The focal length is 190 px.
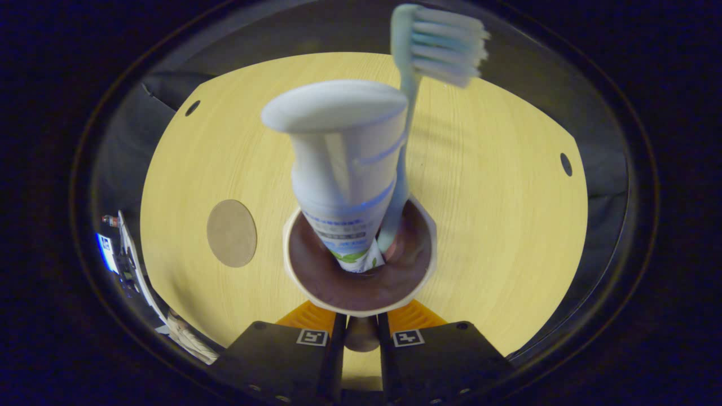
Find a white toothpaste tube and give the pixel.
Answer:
(344, 169)

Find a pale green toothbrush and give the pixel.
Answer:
(434,48)

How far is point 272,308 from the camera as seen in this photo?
171mm

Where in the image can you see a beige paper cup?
[316,292]

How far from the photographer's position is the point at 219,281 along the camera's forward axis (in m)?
0.176

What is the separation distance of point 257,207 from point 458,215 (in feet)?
0.739

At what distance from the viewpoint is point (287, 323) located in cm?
7.1

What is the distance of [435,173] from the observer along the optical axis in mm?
184

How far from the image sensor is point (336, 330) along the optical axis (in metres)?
0.071

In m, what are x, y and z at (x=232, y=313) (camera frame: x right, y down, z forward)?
(-0.190, 0.178, 0.170)

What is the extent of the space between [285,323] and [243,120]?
0.290 metres

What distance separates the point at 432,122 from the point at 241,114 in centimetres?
28.3

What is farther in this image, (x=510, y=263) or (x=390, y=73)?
(x=390, y=73)

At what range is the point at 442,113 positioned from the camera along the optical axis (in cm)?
19.2

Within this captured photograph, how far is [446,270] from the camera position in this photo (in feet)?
0.563

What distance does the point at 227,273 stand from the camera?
6.98 inches

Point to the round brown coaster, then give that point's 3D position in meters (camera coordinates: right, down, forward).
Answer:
[230, 232], at (-0.162, 0.035, 0.182)

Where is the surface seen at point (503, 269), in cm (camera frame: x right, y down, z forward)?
(18.3, 9.1, 16.6)

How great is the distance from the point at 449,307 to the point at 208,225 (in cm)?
33.5
